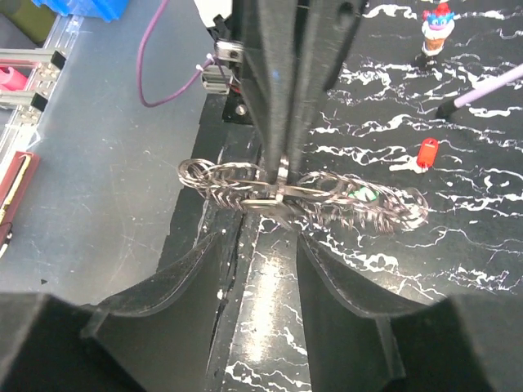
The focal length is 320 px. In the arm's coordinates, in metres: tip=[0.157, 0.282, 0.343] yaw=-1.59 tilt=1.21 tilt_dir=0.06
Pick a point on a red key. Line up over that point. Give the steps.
Red key: at (429, 147)
Where the gripper would land: (311, 288)
Error right in the picture ≈ 0.183 m
Error up in the picture ≈ 0.195 m
Picture right, in the arm's axes = (cos(yaw), sin(yaw)) = (cos(-1.59), sin(-1.59)) = (-0.019, -1.000)
Picture up, in the arm's axes = (-sin(yaw), cos(yaw)) = (1.000, -0.019)
Move = error right * picture right + error up * picture up = 0.183 * (-0.019, -1.000) + 0.195 * (1.000, -0.019) = (0.192, -0.187) m
Target = tip + move = (0.157, 0.282) + (0.192, -0.187) = (0.349, 0.095) m
Distance to move = sqrt(0.192^2 + (-0.187)^2) = 0.268 m
Lined up before moving (within 0.02 m)? 0.268 >= 0.02, so no
